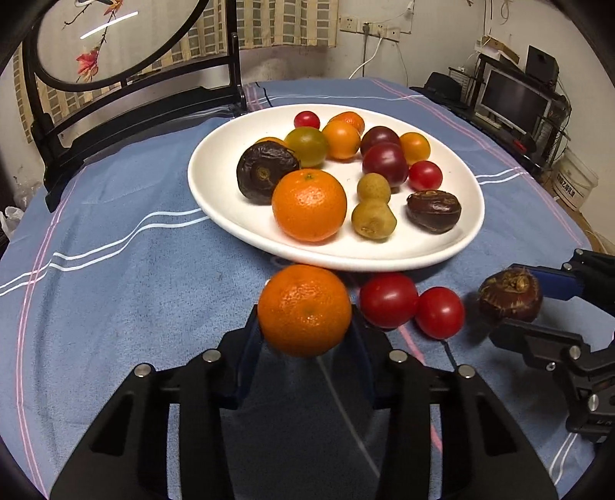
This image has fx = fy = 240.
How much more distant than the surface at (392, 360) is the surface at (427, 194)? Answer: 75 mm
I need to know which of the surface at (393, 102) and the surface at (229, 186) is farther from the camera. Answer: the surface at (393, 102)
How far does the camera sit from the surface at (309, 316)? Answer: 93 mm
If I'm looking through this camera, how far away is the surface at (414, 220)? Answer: 167 mm
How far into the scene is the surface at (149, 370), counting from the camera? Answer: 63 mm
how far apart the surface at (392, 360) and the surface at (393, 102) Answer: 495 mm
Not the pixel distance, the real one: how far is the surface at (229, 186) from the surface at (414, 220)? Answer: 148 mm
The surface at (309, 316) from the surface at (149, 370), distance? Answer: 67 mm
